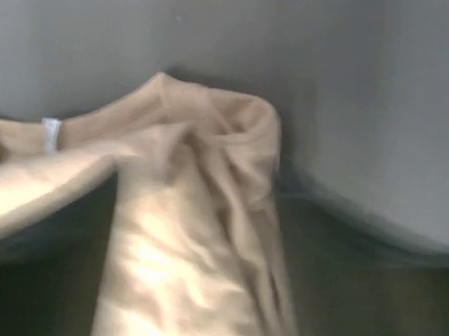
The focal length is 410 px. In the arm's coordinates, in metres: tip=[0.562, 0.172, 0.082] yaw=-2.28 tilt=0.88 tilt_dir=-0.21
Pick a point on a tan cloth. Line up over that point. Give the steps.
Tan cloth: at (195, 284)
Where the gripper would land: (231, 147)
Error right in the picture ~ -0.010 m
Error up in the picture ~ -0.060 m
Picture right, in the arm's axes = (cos(yaw), sin(yaw)) = (cos(-2.28), sin(-2.28)) = (-0.651, -0.759)
Picture up, in the arm's axes = (-sin(yaw), cos(yaw)) = (0.759, -0.651)
Move = error right * picture right + error up * picture up = -0.010 * (-0.651, -0.759) + (-0.060) * (0.759, -0.651) = (-0.039, 0.047) m
Goal = tip + move = (0.562, 0.172) + (-0.039, 0.047) = (0.523, 0.219) m
Distance to move = sqrt((-0.039)**2 + 0.047**2) = 0.061 m
Lined up to begin with (within 0.02 m)? 0.061 >= 0.02, so no
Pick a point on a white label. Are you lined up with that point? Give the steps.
White label: at (51, 125)
Where the gripper would land: (231, 147)
Error right in the picture ~ -0.129 m
Error up in the picture ~ -0.005 m (measured parallel to the ground, though from here the point appears above the landing spot)
Picture right, in the arm's axes = (cos(yaw), sin(yaw)) = (cos(-2.28), sin(-2.28)) = (-0.651, -0.759)
Picture up, in the arm's axes = (-sin(yaw), cos(yaw)) = (0.759, -0.651)
Move = error right * picture right + error up * picture up = -0.129 * (-0.651, -0.759) + (-0.005) * (0.759, -0.651) = (0.080, 0.101) m
Goal = tip + move = (0.562, 0.172) + (0.080, 0.101) = (0.642, 0.273) m
Distance to move = sqrt(0.080**2 + 0.101**2) = 0.129 m
Lined up (within 0.02 m)? 0.129 >= 0.02, so no
